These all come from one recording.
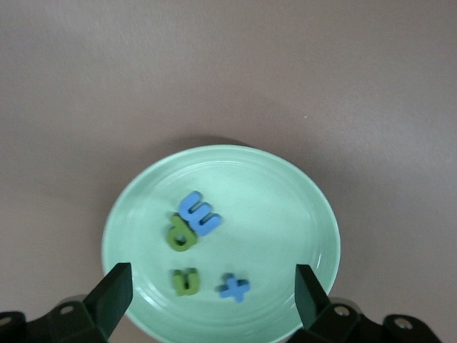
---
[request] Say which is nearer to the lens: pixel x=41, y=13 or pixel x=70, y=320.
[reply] It's pixel x=70, y=320.
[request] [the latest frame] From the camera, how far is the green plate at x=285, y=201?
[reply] 24.4 centimeters.
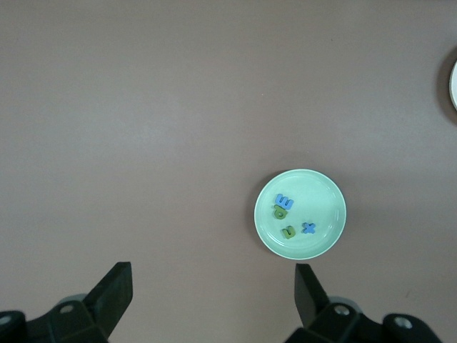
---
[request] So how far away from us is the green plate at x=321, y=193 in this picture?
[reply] Maybe 61.3 centimeters.
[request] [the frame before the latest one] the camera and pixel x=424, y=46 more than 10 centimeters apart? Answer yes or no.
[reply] yes
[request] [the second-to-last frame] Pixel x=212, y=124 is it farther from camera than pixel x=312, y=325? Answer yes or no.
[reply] yes
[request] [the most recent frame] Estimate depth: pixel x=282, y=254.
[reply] I'd estimate 60.5 centimeters.
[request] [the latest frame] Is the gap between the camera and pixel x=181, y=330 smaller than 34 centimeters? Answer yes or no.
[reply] no
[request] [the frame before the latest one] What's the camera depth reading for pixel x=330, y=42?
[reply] Pixel x=330, y=42 sits about 21.8 centimeters away.
